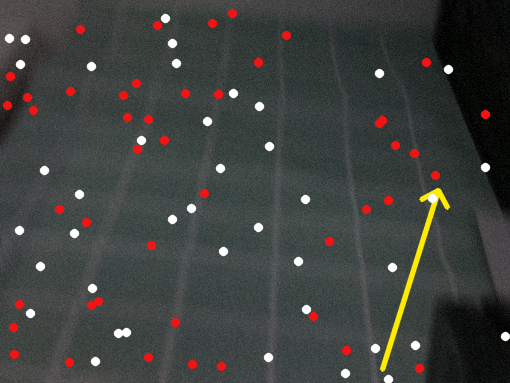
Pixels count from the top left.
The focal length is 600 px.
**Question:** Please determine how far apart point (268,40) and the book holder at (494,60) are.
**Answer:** 0.228 m

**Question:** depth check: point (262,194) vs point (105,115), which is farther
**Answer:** point (105,115)

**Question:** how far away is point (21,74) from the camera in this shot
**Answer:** 0.566 m

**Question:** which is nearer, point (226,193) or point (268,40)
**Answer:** point (226,193)

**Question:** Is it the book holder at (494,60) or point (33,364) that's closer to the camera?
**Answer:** point (33,364)

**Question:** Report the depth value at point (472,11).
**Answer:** 0.509 m

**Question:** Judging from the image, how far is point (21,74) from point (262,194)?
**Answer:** 0.299 m

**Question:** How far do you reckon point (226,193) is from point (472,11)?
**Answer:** 0.276 m

